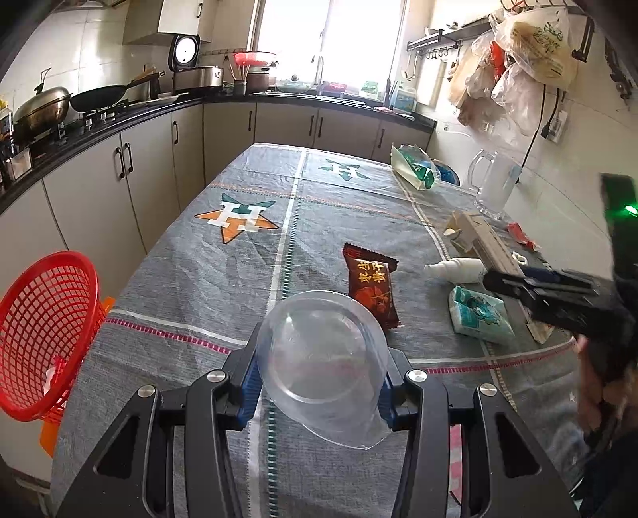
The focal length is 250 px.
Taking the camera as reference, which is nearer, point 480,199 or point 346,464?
point 346,464

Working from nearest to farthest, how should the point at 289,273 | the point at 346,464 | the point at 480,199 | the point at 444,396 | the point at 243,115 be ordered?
the point at 444,396 < the point at 346,464 < the point at 289,273 < the point at 480,199 < the point at 243,115

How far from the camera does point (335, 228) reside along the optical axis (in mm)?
298

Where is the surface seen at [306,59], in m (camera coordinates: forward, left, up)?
(1.390, 0.085, 1.588)

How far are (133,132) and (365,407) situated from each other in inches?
44.33

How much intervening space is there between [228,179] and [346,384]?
1.168 ft

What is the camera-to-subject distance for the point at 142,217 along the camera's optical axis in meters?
0.901

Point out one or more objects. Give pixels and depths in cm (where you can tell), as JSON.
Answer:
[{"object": "tissue pack", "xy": [481, 315], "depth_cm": 19.5}, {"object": "brown-red snack wrapper", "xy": [371, 291], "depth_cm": 18.7}, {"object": "green-white bag", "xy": [415, 167], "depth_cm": 48.4}, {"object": "red mesh basket", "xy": [44, 339]}, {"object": "clear plastic bowl", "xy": [323, 331]}, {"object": "grey star-patterned tablecloth", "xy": [223, 279], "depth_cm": 20.3}]

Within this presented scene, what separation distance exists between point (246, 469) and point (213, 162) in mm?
1679

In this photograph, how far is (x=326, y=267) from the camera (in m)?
0.239

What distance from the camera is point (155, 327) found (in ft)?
0.499

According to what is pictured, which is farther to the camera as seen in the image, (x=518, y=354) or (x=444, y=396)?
(x=518, y=354)

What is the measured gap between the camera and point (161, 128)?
84.6 cm

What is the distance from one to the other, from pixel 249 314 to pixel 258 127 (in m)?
1.427

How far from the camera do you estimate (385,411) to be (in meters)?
0.072

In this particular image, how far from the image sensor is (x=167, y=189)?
1062mm

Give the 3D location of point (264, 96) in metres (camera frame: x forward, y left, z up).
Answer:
(1.155, 0.305, 0.986)

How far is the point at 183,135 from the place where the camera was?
1.066 meters
